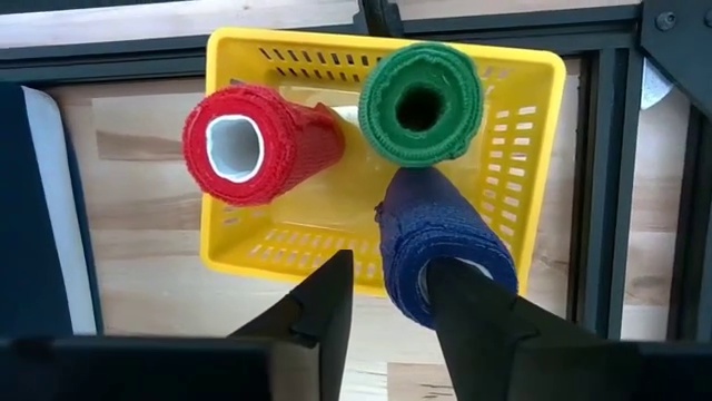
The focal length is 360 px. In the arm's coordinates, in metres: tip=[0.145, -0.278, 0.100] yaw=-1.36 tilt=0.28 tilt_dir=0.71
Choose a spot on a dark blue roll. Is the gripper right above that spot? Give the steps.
Dark blue roll: pixel (431, 223)
Going straight down, the gripper lands at: (391, 263)
Error right in the image ≈ 0.011 m
Error up in the image ≈ 0.013 m
Image right, in the arm's axes = (cos(yaw), sin(yaw)) = (cos(-1.36), sin(-1.36)) = (0.209, -0.978)
Image up, in the arm's axes = (-sin(yaw), cos(yaw)) = (0.978, 0.209)
Move = error right * image right + error up * image up = 0.011 * (0.209, -0.978) + 0.013 * (0.978, 0.209) = (0.015, -0.008) m
Target = tip + move = (0.145, -0.278) + (0.015, -0.008) = (0.160, -0.286) m
Length of the move = sqrt(0.015^2 + (-0.008)^2) = 0.017 m
Lined up (within 0.02 m)? 0.017 < 0.02, so yes
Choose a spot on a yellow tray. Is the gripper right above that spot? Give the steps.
Yellow tray: pixel (273, 241)
Going straight down, the gripper lands at: (391, 263)
Error right in the image ≈ -0.071 m
Error up in the image ≈ -0.015 m (measured parallel to the ground, though from here the point appears above the landing spot)
Image right, in the arm's axes = (cos(yaw), sin(yaw)) = (cos(-1.36), sin(-1.36)) = (0.209, -0.978)
Image up, in the arm's axes = (-sin(yaw), cos(yaw)) = (0.978, 0.209)
Move = error right * image right + error up * image up = -0.071 * (0.209, -0.978) + (-0.015) * (0.978, 0.209) = (-0.030, 0.066) m
Target = tip + move = (0.145, -0.278) + (-0.030, 0.066) = (0.115, -0.212) m
Length of the move = sqrt((-0.030)^2 + 0.066^2) = 0.072 m
Lined up (within 0.02 m)? 0.072 >= 0.02, so no
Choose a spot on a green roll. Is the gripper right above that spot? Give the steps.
Green roll: pixel (428, 134)
Going straight down, the gripper lands at: (391, 263)
Error right in the image ≈ 0.010 m
Error up in the image ≈ 0.039 m
Image right, in the arm's axes = (cos(yaw), sin(yaw)) = (cos(-1.36), sin(-1.36)) = (0.209, -0.978)
Image up, in the arm's axes = (-sin(yaw), cos(yaw)) = (0.978, 0.209)
Move = error right * image right + error up * image up = 0.010 * (0.209, -0.978) + 0.039 * (0.978, 0.209) = (0.040, -0.002) m
Target = tip + move = (0.145, -0.278) + (0.040, -0.002) = (0.185, -0.280) m
Length of the move = sqrt(0.040^2 + (-0.002)^2) = 0.040 m
Lined up (within 0.02 m)? 0.040 >= 0.02, so no
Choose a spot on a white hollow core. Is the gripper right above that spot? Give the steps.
White hollow core: pixel (236, 140)
Going straight down, the gripper lands at: (391, 263)
Error right in the image ≈ -0.053 m
Error up in the image ≈ 0.037 m
Image right, in the arm's axes = (cos(yaw), sin(yaw)) = (cos(-1.36), sin(-1.36)) = (0.209, -0.978)
Image up, in the arm's axes = (-sin(yaw), cos(yaw)) = (0.978, 0.209)
Move = error right * image right + error up * image up = -0.053 * (0.209, -0.978) + 0.037 * (0.978, 0.209) = (0.025, 0.060) m
Target = tip + move = (0.145, -0.278) + (0.025, 0.060) = (0.170, -0.218) m
Length of the move = sqrt(0.025^2 + 0.060^2) = 0.065 m
Lined up (within 0.02 m)? 0.065 >= 0.02, so no
